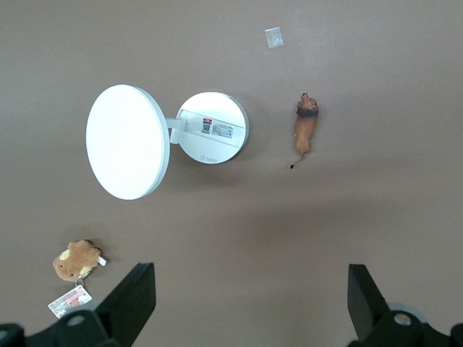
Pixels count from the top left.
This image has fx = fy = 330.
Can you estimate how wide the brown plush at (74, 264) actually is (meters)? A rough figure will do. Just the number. 0.08
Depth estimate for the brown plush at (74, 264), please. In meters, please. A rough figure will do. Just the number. 0.58
